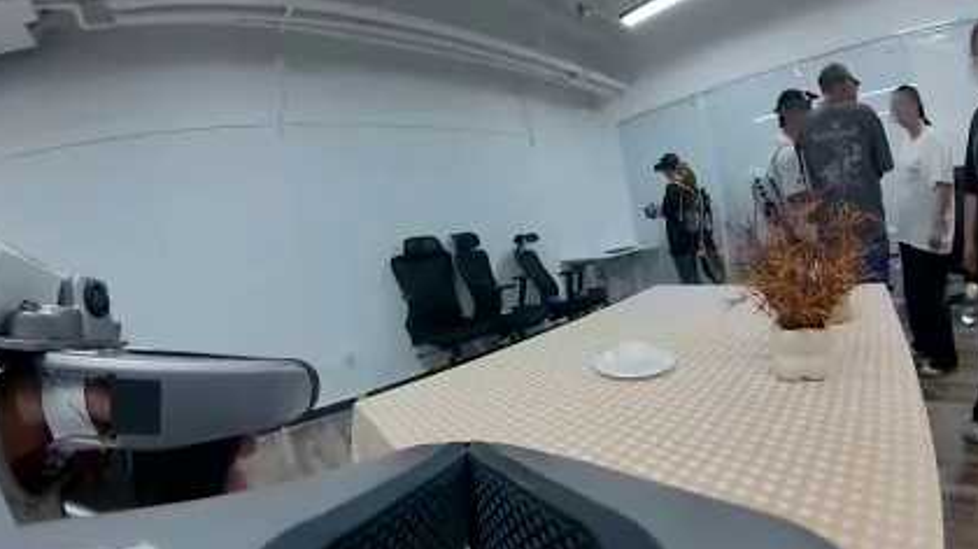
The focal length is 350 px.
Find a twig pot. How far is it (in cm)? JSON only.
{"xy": [799, 280], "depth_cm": 36.2}
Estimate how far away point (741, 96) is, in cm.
278.3
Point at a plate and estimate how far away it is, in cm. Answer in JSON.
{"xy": [636, 359], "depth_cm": 63.1}
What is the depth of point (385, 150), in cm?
266.7
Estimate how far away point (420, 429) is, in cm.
51.9
